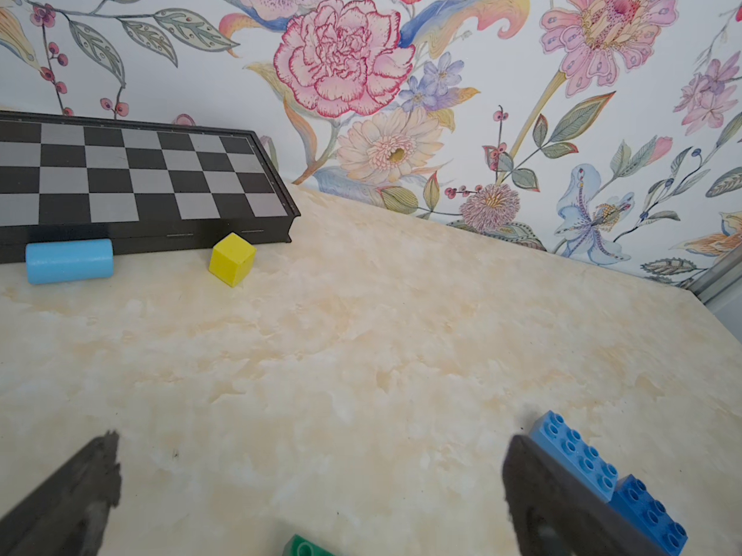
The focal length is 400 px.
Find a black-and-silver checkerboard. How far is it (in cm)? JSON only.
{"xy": [13, 179], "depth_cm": 32.3}
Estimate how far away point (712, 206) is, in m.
0.613
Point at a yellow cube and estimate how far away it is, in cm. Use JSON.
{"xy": [233, 253], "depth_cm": 35.3}
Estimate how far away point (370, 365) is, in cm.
35.1
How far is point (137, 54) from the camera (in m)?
0.446
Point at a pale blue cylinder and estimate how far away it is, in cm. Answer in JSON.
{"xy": [56, 263], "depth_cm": 29.6}
